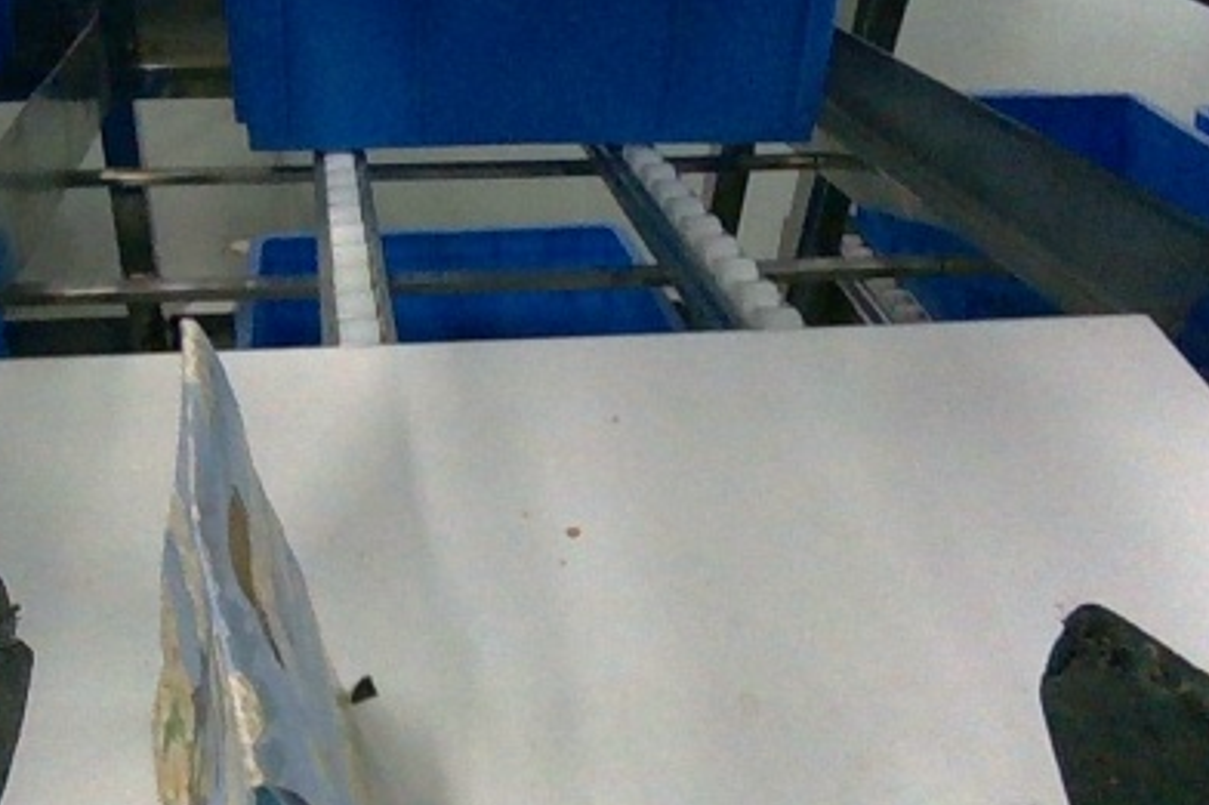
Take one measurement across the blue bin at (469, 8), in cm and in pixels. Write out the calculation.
Real span ≈ 44.5 cm
Edges: (228, 13), (835, 1)
Span in the image = √((835 − 228)² + (13 − 1)²) = 607 px
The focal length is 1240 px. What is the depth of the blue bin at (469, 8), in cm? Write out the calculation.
Distance = focal length × real span ÷ span in the image = 1240 × 44.5 ÷ 607 = 90.9 cm
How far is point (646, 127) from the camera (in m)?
0.940
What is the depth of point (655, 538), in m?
0.438
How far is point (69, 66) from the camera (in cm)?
99.3
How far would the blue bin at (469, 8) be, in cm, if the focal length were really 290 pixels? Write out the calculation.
Distance = focal length × real span ÷ span in the image = 290 × 44.5 ÷ 607 = 21.3 cm
